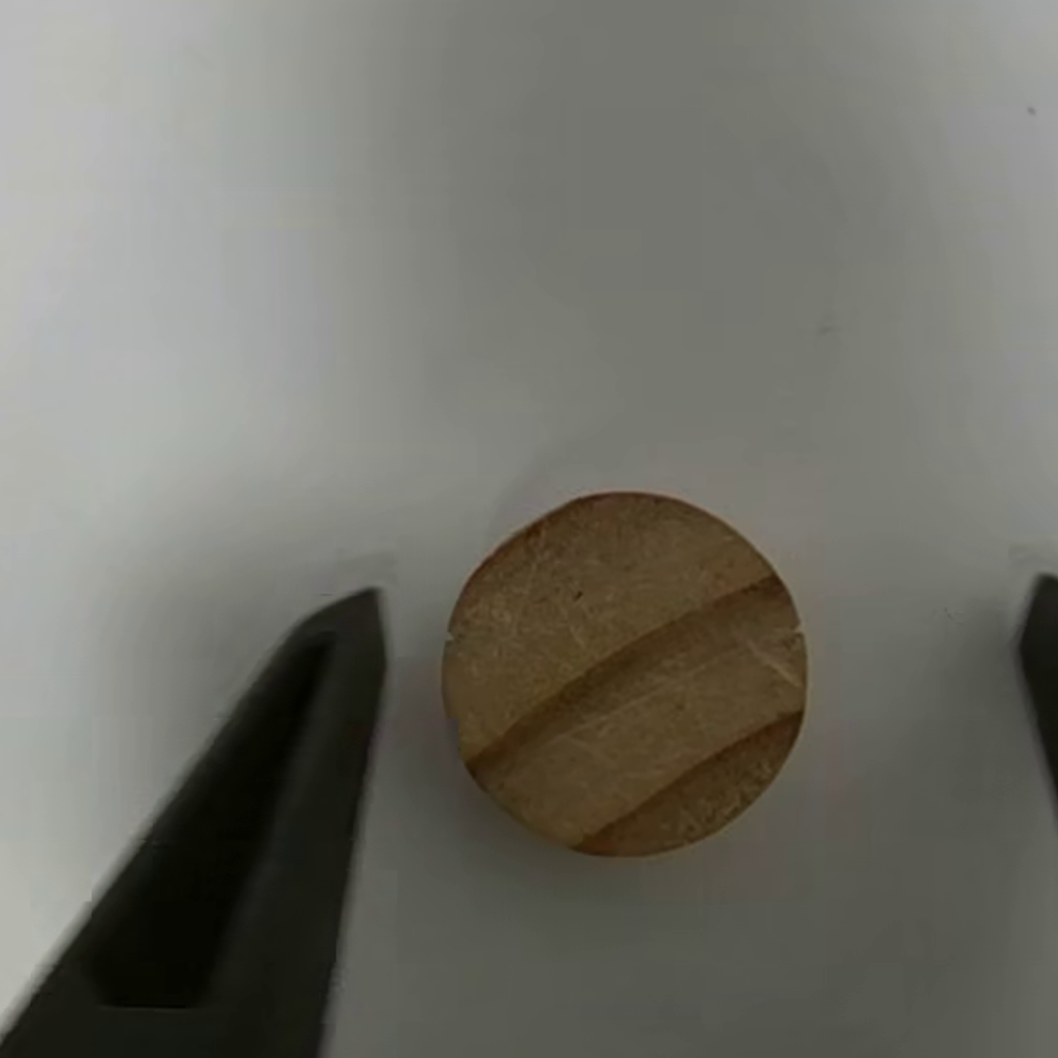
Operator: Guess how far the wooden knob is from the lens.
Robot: Approximately 0.117 m.
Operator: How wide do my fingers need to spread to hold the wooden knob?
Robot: Approximately 0.034 m.
